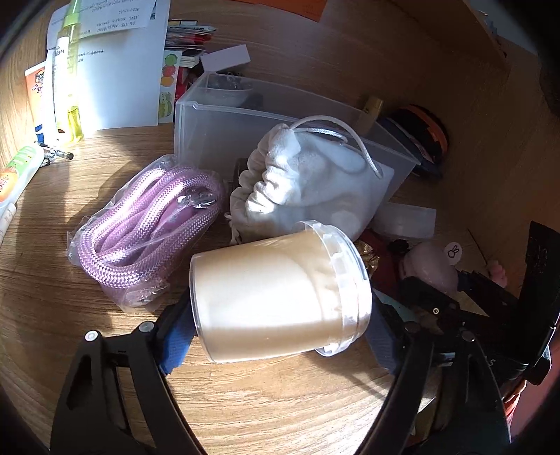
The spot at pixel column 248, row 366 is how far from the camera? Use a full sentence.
From the lens, the spot at pixel column 248, row 366 is about 9.8 cm away.
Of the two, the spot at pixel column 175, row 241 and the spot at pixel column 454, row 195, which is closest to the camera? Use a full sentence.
Of the spot at pixel column 175, row 241 and the spot at pixel column 454, row 195, the shallower in depth is the spot at pixel column 175, row 241.
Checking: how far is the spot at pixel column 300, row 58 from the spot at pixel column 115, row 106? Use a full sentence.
The distance separating the spot at pixel column 300, row 58 and the spot at pixel column 115, row 106 is roughly 32.5 cm.
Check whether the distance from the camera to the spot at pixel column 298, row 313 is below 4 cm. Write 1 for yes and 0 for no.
0
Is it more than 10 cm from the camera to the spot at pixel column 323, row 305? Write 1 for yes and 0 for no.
0
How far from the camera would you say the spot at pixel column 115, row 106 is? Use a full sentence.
Measured from the camera, the spot at pixel column 115, row 106 is 19.1 cm away.
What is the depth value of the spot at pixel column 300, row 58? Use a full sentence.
The camera is separated from the spot at pixel column 300, row 58 by 31.2 cm.
